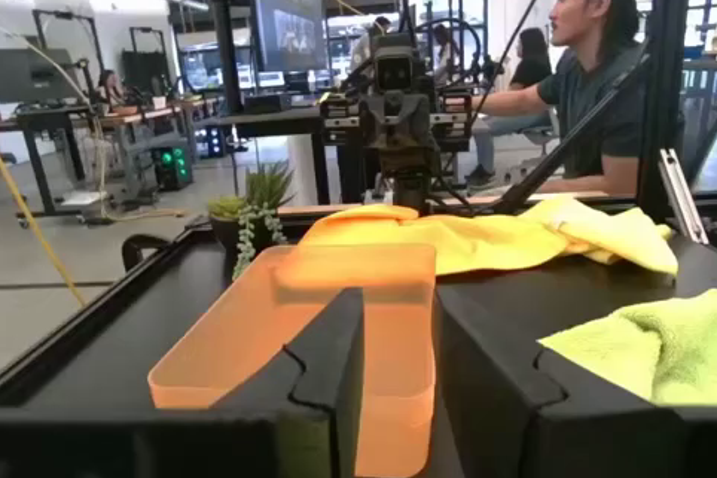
Relative to the jaws, the side-to-side position of the green towel near (693,350) is 247 millimeters to the right.
In the wrist camera frame, the gripper points at the green towel near (693,350) by going down.
The camera is separated from the green towel near (693,350) by 362 millimeters.
